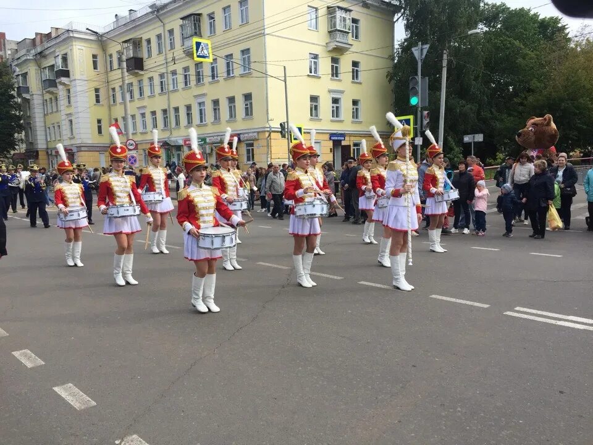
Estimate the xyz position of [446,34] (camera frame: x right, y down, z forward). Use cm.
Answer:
(1039, -1296, 3459)

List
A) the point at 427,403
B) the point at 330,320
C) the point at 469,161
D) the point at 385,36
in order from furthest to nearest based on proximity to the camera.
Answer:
the point at 385,36
the point at 469,161
the point at 330,320
the point at 427,403

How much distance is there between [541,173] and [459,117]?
24.8 meters

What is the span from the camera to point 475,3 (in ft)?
115

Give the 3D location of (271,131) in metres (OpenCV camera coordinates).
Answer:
(-1.68, -6.08, 33.66)

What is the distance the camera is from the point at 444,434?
3314mm

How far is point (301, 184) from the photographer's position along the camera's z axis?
725 cm

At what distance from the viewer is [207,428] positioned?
3.45m

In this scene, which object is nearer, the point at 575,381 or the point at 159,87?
the point at 575,381

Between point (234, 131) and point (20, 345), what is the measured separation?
31918 millimetres

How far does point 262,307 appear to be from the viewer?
20.9 ft

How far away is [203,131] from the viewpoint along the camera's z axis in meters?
38.6

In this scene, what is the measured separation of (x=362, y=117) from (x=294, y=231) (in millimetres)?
33912

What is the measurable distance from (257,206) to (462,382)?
1886 cm

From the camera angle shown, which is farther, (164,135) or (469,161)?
(164,135)

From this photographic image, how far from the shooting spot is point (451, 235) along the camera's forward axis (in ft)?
40.3

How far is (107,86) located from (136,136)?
7738mm

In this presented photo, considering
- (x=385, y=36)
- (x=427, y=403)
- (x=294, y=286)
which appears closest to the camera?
(x=427, y=403)

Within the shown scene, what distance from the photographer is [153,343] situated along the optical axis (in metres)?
5.13

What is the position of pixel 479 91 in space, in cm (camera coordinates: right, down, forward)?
(1318, -945, 3603)

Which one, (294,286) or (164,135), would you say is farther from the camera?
(164,135)

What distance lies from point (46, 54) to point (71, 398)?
193 feet

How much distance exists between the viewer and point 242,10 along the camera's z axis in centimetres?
3428
